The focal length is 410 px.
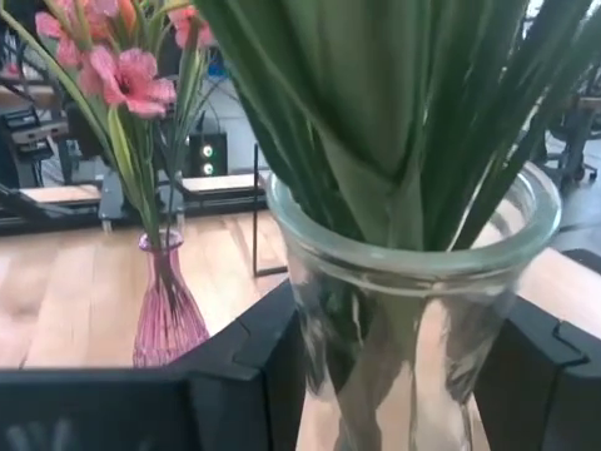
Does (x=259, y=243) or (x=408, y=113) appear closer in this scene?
(x=408, y=113)

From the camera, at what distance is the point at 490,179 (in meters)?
0.064

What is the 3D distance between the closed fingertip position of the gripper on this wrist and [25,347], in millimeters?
438

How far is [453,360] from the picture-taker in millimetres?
69

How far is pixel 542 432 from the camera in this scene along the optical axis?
59mm

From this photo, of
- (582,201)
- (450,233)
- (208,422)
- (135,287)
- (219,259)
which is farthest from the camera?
(582,201)

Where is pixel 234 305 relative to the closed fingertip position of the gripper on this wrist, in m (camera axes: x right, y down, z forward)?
(-0.099, 0.076, 0.388)

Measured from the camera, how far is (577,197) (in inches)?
123.23

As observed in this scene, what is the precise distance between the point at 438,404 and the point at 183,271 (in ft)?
1.679

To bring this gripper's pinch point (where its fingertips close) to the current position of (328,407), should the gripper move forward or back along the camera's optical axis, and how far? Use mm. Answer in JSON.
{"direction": "back", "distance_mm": 25}

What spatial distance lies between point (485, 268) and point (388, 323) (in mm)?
17

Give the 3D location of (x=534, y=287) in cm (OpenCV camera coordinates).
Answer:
(33.5, 8.9, 55.4)

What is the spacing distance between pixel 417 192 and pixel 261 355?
3.6cm

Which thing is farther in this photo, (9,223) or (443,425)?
(9,223)

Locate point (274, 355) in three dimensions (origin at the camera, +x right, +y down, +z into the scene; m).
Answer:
(-0.004, 0.021, 0.068)

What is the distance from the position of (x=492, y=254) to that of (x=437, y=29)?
0.105ft

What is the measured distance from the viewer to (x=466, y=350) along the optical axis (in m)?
0.068

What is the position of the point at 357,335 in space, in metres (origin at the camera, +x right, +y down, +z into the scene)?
(0.009, 0.018, 0.066)

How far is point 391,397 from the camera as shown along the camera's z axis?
7.4 centimetres

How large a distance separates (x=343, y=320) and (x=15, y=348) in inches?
18.27

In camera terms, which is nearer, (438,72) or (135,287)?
(438,72)

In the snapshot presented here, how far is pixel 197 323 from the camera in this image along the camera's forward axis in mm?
354

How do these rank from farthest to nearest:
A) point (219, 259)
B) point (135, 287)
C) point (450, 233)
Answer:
1. point (219, 259)
2. point (135, 287)
3. point (450, 233)

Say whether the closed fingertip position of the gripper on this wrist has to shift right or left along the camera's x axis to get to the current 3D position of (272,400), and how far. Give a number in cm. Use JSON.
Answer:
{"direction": "left", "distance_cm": 2.6}

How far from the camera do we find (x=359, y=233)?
0.219 feet

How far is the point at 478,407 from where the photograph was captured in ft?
0.265
